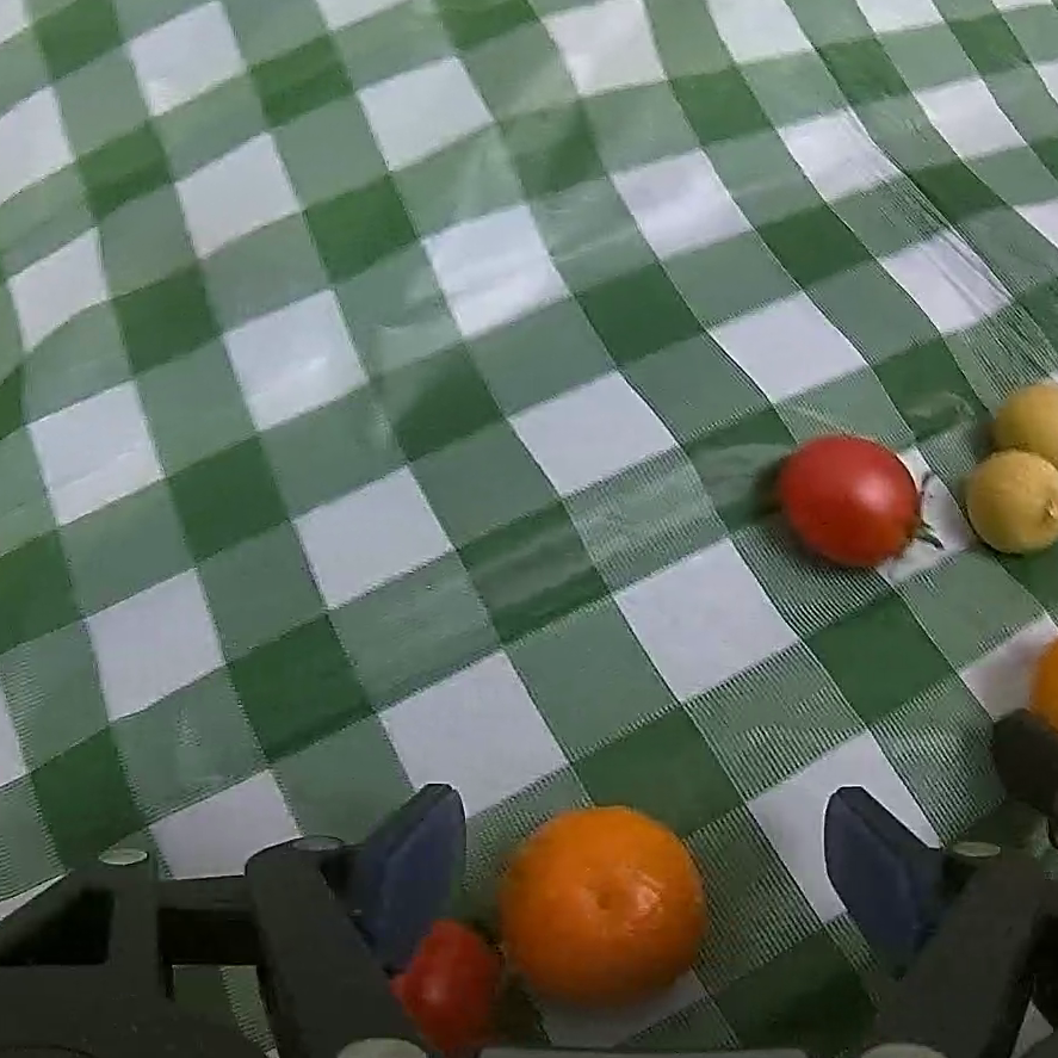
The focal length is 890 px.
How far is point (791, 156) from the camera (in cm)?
26.3
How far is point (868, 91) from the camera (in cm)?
27.0
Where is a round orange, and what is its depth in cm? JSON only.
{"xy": [604, 905], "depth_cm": 15.2}
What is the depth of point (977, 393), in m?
0.24
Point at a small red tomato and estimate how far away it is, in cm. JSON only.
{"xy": [449, 987], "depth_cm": 15.2}
